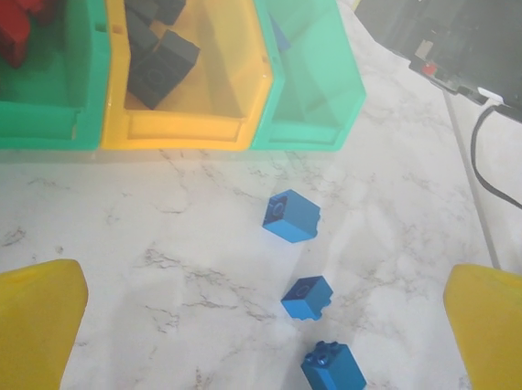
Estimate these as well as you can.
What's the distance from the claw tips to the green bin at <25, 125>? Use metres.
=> 0.182 metres.
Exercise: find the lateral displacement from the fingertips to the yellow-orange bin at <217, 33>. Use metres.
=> Left: 0.047 metres.
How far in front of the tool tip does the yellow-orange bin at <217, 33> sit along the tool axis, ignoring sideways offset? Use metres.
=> 0.278 metres.
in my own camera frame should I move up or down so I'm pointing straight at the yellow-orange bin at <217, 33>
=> Up.
